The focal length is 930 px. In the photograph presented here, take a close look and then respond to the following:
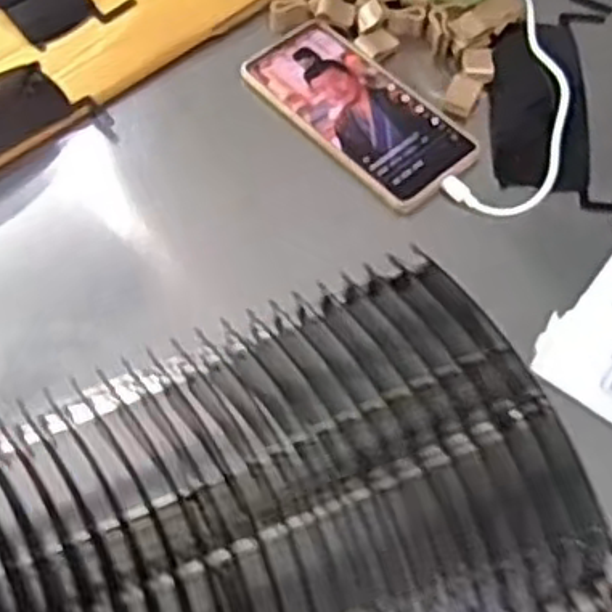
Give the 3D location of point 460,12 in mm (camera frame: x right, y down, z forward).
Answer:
(111, -213, 661)

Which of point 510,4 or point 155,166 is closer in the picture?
point 155,166

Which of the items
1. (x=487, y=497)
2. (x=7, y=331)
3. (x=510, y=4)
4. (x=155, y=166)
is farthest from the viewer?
(x=510, y=4)

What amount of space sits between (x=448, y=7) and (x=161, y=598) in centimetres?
43.9

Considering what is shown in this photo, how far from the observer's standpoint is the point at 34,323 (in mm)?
555

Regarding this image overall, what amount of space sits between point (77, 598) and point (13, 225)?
0.806ft

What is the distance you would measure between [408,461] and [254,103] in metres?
0.267

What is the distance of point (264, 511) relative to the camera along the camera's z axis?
507mm

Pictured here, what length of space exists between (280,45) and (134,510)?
1.108 ft

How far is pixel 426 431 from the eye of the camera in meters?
0.517

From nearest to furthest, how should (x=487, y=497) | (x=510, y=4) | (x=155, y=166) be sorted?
(x=487, y=497) → (x=155, y=166) → (x=510, y=4)

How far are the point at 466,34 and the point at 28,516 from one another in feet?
1.421

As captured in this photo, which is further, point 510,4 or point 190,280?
point 510,4

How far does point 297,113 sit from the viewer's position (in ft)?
2.041

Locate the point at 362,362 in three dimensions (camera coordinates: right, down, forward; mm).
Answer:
(30, 30, 531)

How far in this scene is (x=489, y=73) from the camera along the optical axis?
2.101 feet

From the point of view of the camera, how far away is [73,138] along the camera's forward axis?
2.042 ft

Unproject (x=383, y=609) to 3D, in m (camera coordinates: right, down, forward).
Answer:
(0.036, 0.149, 0.493)

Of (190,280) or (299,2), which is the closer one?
(190,280)

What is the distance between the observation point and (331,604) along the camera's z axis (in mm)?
492

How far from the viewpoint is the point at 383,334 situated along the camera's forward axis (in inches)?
21.09

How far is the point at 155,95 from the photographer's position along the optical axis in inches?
25.15

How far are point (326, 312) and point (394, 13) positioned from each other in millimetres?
248
